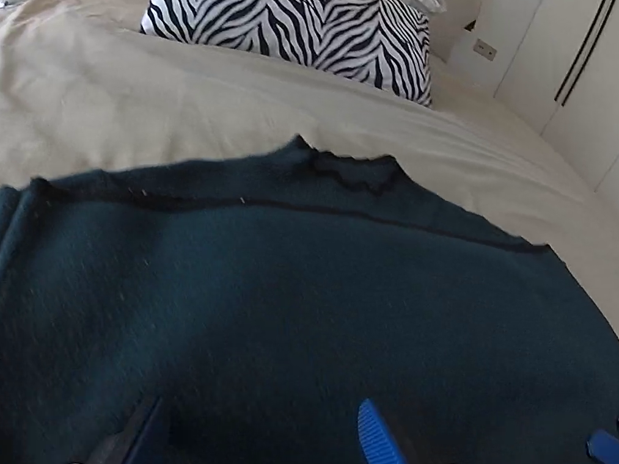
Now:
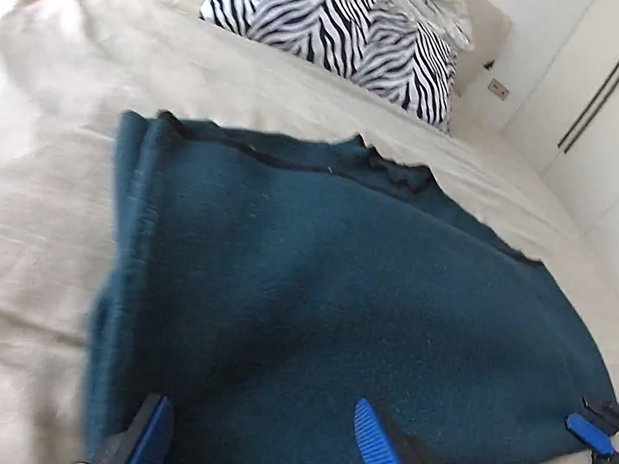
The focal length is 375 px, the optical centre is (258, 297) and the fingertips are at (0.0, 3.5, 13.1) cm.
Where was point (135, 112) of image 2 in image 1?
[10, 185]
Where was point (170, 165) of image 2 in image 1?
[29, 253]
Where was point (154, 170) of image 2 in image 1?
[6, 266]
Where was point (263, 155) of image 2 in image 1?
[161, 199]
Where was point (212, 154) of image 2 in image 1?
[86, 220]
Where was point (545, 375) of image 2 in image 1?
[557, 391]
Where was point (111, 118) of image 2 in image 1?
out of view
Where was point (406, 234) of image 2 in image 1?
[350, 268]
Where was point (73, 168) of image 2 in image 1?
out of view
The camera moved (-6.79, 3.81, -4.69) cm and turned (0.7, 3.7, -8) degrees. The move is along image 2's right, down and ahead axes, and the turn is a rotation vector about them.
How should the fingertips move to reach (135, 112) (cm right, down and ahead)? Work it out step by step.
In image 1: (10, 185)
Lens distortion: too large to triangulate
Estimated depth: about 24.6 cm
Right of the camera: about -9.2 cm
Down from the camera: about -13.9 cm
Offset = (right, down, depth) - fingertips = (-9.2, -13.9, 24.6) - (0.0, 3.5, 13.1) = (-9.2, -17.4, 11.5) cm
Between the fingers? no
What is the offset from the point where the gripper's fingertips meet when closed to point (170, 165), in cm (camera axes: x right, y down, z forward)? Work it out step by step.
In image 1: (29, 253)
Lens distortion: too large to triangulate
Estimated depth: about 20.6 cm
Right of the camera: about -5.2 cm
Down from the camera: about -7.7 cm
Offset = (right, down, depth) - fingertips = (-5.2, -7.7, 20.6) - (0.0, 3.5, 13.1) = (-5.2, -11.2, 7.5) cm
Between the fingers? no
